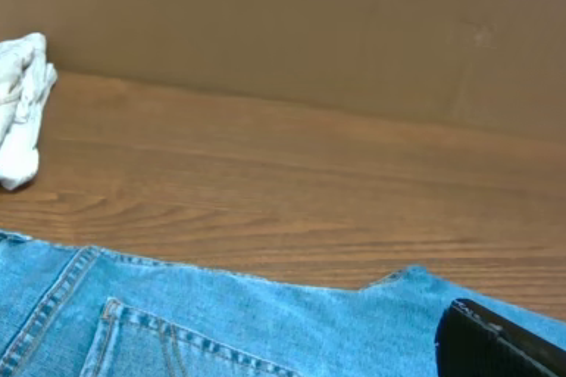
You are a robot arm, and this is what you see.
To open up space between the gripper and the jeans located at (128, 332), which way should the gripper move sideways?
right

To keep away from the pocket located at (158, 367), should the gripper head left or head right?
right

